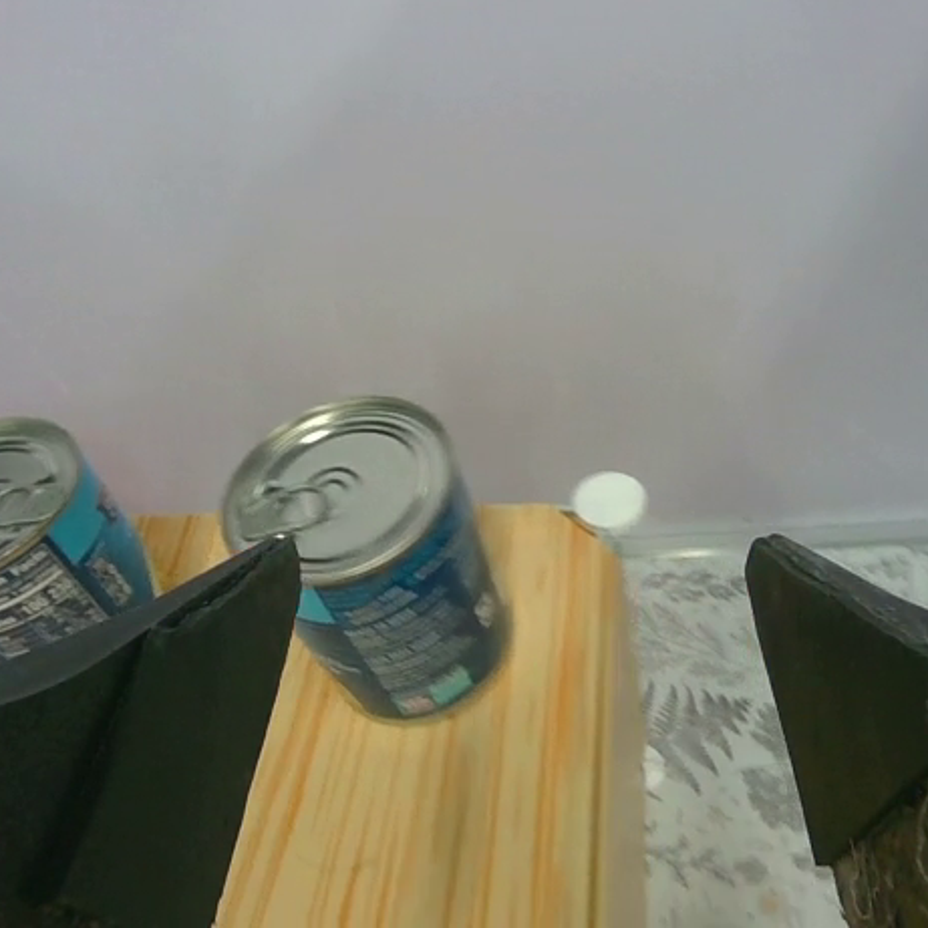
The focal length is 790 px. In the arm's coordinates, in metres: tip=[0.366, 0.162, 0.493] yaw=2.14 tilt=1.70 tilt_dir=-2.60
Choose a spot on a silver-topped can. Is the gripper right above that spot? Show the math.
Silver-topped can: pixel (403, 616)
Spot straight below the gripper: (627, 890)
Offset right in the picture ≈ -0.064 m
Offset up in the picture ≈ 0.066 m
Picture right, in the arm's axes = (cos(yaw), sin(yaw)) = (cos(2.14), sin(2.14)) = (-0.539, 0.842)
Picture up, in the arm's axes = (-sin(yaw), cos(yaw)) = (-0.842, -0.539)
Move = offset right × picture right + offset up × picture up = -0.064 × (-0.539, 0.842) + 0.066 × (-0.842, -0.539) = (-0.021, -0.089) m
Target = tip + move = (0.366, 0.162) + (-0.021, -0.089) = (0.345, 0.073) m
Distance to move = √((-0.021)² + (-0.089)²) = 0.091 m
Lined up (within 0.02 m)? 0.091 ≥ 0.02, so no
